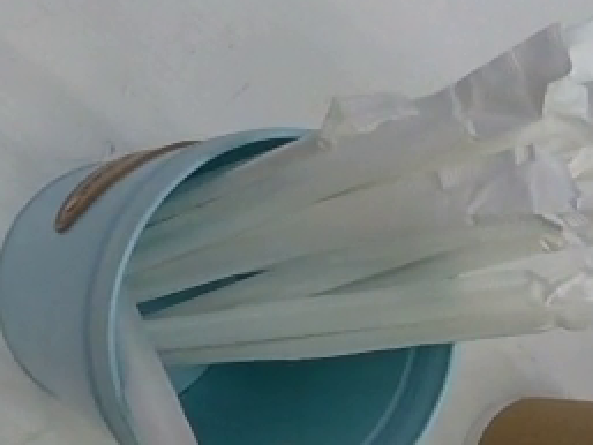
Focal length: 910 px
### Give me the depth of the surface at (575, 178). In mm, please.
207

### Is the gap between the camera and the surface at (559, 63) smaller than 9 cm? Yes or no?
No

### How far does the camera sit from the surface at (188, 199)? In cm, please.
24.8

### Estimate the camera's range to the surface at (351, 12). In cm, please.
43.2

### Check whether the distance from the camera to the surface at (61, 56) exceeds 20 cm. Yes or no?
Yes

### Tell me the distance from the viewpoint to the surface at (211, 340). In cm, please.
29.8

